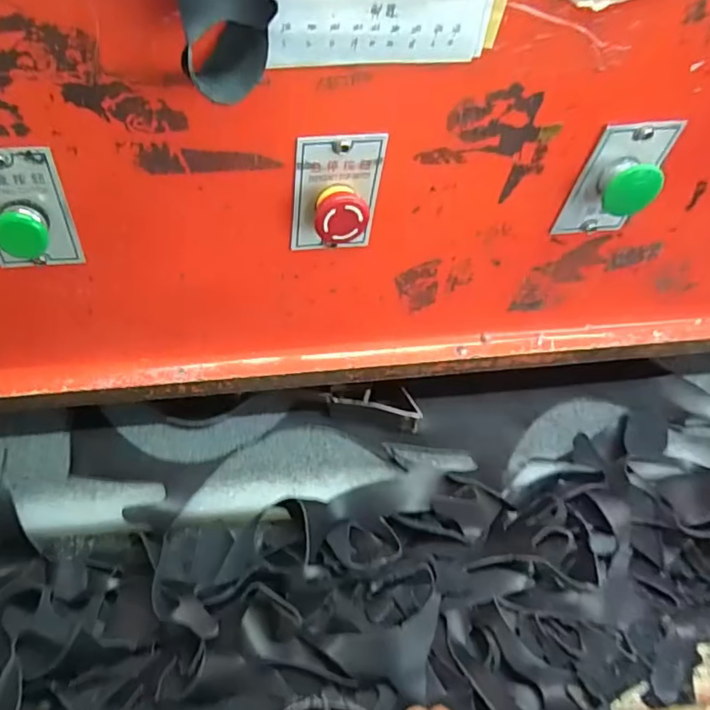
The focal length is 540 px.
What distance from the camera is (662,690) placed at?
46.0 cm

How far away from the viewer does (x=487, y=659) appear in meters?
0.436

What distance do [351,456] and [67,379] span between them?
0.276m

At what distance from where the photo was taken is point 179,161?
1.117ft

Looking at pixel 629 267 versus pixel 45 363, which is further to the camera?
pixel 629 267

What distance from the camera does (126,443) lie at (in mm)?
497

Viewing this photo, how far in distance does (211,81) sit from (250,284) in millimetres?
173

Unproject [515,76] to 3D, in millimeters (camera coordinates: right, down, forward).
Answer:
(93, -170, 360)

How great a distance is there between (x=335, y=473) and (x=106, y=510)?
214 millimetres

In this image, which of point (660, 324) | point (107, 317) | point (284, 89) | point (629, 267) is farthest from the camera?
point (660, 324)

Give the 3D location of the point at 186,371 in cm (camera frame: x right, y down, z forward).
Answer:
(-15.8, 1.6, 47.8)

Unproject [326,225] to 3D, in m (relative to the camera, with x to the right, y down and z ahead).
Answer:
(-0.024, -0.089, 0.378)

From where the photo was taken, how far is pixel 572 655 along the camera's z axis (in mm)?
455

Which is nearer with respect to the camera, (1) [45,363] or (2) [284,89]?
(2) [284,89]

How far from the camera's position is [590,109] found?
1.286 feet

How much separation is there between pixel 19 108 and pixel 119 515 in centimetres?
33.0

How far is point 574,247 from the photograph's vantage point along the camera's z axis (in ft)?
1.613

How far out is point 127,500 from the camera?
18.06 inches

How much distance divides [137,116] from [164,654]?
38.5cm

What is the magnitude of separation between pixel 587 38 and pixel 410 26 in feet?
0.362

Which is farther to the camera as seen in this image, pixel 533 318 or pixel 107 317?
pixel 533 318

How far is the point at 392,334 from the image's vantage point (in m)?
0.526

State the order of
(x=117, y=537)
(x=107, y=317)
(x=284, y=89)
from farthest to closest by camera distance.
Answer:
(x=117, y=537) > (x=107, y=317) > (x=284, y=89)
